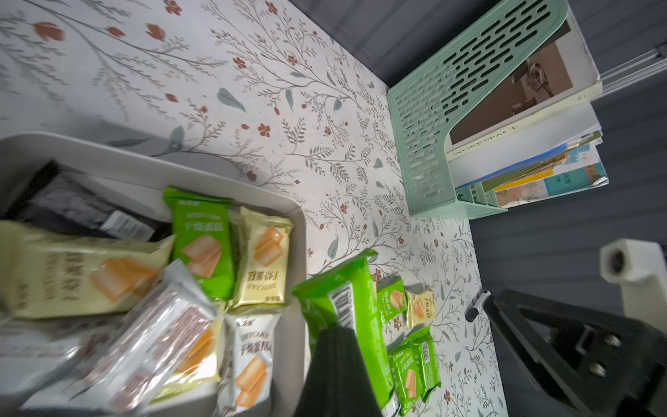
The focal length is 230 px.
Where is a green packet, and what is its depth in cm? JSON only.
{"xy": [202, 246], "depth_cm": 18.6}
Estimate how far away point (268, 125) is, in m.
0.286
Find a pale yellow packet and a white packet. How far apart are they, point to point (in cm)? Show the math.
Pale yellow packet: pixel (265, 230), depth ~ 20.7 cm
White packet: pixel (114, 383), depth ~ 13.8 cm
Difference in the image plane ~ 10.5 cm
Depth difference = 20.7 - 13.8 = 6.9 cm
Distance = sqrt(difference in the image plane**2 + depth difference**2) = sqrt(10.5**2 + 6.9**2) = 12.6 cm
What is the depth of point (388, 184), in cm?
43.0
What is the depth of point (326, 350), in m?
0.079
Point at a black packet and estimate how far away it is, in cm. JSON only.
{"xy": [56, 204], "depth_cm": 14.3}
